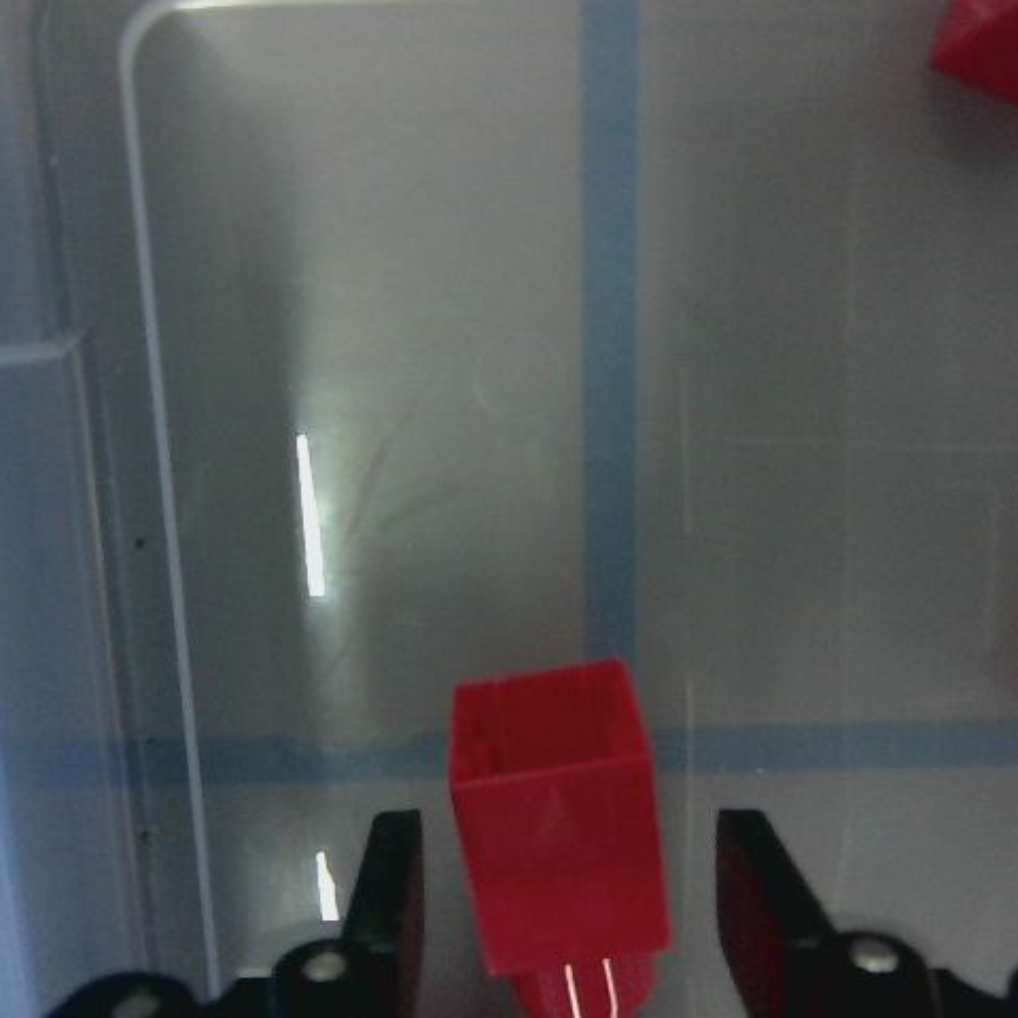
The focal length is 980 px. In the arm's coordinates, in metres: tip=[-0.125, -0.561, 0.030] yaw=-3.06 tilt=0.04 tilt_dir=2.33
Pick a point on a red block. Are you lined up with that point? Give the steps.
Red block: at (552, 840)
Going straight down, the gripper lands at: (567, 865)
Error right in the picture ~ -0.002 m
Error up in the picture ~ 0.008 m
Picture right, in the arm's axes = (cos(yaw), sin(yaw)) = (cos(-3.06), sin(-3.06)) = (-0.997, -0.082)
Picture up, in the arm's axes = (-sin(yaw), cos(yaw)) = (0.082, -0.997)
Move = error right * picture right + error up * picture up = -0.002 * (-0.997, -0.082) + 0.008 * (0.082, -0.997) = (0.003, -0.008) m
New position = tip + move = (-0.125, -0.561) + (0.003, -0.008) = (-0.122, -0.569) m
Length of the move = sqrt(0.003**2 + (-0.008)**2) = 0.009 m
Lined up (within 0.02 m)? 0.009 < 0.02, so yes
